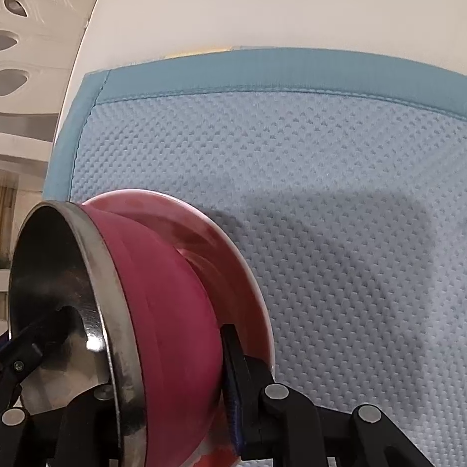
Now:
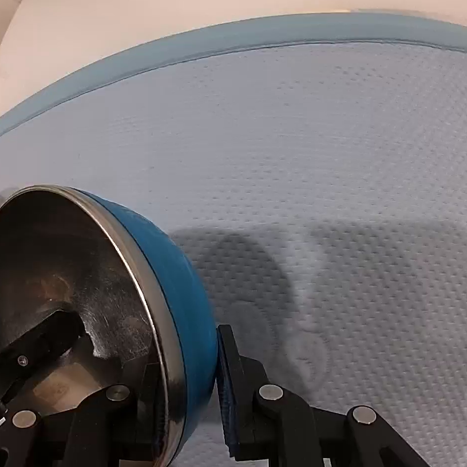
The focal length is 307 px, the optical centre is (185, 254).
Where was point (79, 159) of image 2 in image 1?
[445, 231]
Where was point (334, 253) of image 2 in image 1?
out of view
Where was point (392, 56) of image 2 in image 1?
out of view
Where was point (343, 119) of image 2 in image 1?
out of view
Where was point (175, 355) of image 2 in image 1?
moved
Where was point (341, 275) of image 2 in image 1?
out of view
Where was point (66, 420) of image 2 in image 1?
on the gripper
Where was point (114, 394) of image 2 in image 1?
on the gripper
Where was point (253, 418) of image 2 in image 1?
on the gripper
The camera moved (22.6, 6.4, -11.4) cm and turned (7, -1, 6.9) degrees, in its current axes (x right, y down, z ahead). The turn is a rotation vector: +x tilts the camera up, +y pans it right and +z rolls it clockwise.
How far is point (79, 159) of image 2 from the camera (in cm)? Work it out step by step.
In image 1: (445, 231)
Lens distortion: too large to triangulate
Depth ≈ 23.2 cm
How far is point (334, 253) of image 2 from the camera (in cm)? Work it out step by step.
In image 1: out of view, so can't triangulate
Depth ≈ 14.4 cm
